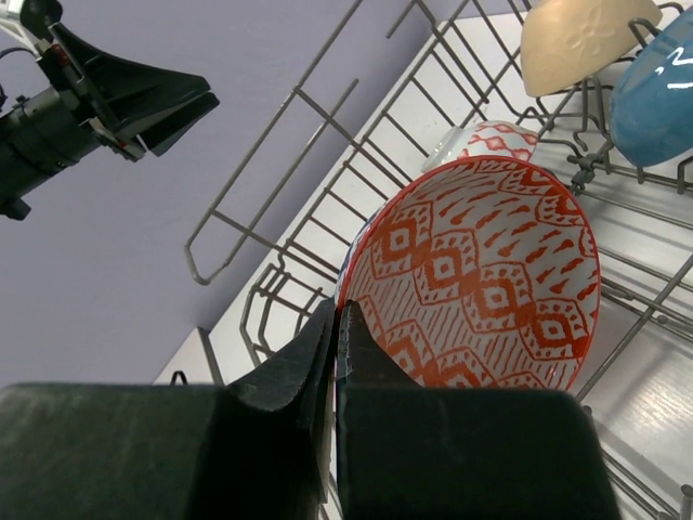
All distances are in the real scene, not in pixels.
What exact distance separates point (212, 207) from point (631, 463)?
344mm

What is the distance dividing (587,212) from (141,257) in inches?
26.10

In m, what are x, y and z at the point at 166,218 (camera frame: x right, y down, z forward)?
(-0.316, -0.066, 0.711)

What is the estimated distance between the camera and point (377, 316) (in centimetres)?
17.9

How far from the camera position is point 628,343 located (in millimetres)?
277

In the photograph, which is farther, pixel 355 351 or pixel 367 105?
pixel 367 105

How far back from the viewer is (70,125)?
1.131 ft

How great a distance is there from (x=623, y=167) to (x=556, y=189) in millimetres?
216

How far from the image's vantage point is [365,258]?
0.561 feet

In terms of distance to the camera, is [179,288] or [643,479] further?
[179,288]

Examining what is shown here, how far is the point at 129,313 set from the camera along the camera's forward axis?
741 mm

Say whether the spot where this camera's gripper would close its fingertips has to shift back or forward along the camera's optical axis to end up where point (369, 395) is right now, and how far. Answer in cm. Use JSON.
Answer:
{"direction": "back", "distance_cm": 11.6}

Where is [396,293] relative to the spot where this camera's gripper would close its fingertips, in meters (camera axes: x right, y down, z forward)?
(0.024, -0.003, 0.036)

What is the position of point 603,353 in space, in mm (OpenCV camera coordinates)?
(180, 69, 306)

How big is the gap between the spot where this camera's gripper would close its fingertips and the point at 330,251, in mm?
481

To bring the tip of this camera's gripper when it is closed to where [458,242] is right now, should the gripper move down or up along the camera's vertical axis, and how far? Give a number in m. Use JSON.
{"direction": "up", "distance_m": 0.025}

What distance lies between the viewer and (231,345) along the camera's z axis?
0.697 meters

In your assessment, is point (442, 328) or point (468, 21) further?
point (468, 21)

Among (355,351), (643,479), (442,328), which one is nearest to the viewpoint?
(355,351)

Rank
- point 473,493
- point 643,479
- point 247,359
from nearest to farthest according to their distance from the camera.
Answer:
point 473,493, point 643,479, point 247,359

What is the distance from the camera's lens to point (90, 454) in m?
0.031

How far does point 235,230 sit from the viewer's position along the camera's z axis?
771mm

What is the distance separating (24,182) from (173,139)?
0.415 ft

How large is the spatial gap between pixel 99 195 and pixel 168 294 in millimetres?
203

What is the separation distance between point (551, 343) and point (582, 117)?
1.065ft

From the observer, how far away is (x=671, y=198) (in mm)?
312

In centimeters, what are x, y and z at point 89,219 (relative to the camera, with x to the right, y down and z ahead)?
(-41.5, -6.0, 65.9)
